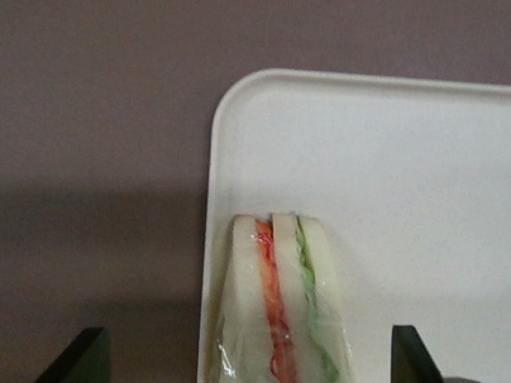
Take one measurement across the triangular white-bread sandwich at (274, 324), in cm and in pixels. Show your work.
Physical size ≈ 5.8 cm
Opposite edges: (221, 324), (342, 324)
Size in the image = 342 - 221 = 121 px
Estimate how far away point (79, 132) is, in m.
0.26
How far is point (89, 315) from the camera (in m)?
0.26
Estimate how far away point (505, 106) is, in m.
0.29
